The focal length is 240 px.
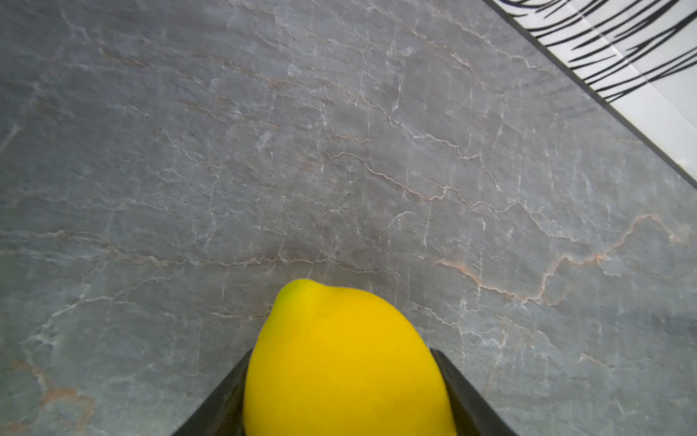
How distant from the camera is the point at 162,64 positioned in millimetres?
111

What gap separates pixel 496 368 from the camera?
0.14m

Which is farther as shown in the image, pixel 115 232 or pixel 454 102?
pixel 454 102

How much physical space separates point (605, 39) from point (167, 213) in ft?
1.12

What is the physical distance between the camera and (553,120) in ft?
0.60

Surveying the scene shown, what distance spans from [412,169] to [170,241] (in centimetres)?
12.6

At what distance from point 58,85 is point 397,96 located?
0.513ft

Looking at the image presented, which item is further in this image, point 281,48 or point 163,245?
point 281,48

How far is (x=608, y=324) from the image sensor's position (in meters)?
0.17

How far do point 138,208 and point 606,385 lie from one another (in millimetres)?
294

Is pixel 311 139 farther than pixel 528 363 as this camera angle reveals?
No

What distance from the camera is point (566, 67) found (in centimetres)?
19.5

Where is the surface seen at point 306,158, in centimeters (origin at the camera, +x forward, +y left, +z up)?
(12.5, 2.1, 3.0)

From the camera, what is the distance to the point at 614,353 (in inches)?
6.75

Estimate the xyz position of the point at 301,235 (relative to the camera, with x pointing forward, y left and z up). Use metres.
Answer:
(0.120, 0.022, -0.006)

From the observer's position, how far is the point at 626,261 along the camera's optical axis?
187mm

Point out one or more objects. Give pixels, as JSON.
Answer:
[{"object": "lemon", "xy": [346, 362]}]

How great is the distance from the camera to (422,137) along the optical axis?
0.15 m
